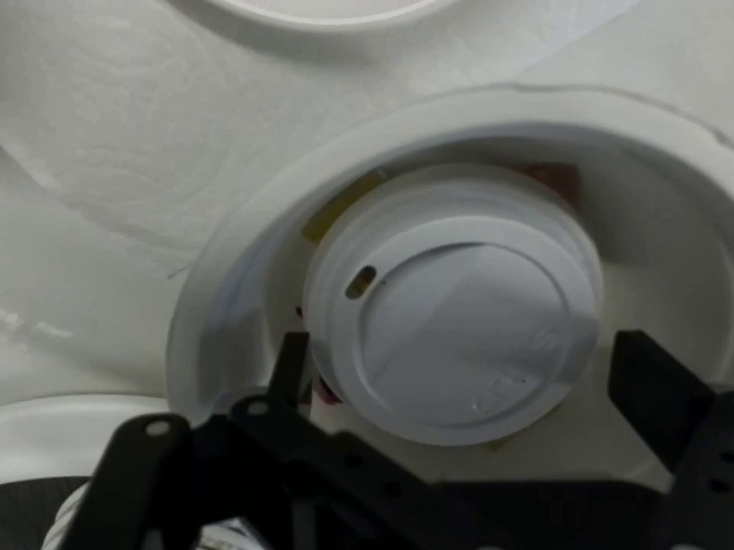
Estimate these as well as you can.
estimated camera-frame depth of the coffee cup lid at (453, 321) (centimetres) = 15.8
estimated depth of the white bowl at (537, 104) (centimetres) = 10.4
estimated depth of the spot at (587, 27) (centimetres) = 14.5
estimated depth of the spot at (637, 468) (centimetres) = 16.5
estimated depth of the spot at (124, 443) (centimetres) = 10.2
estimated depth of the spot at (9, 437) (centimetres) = 18.1
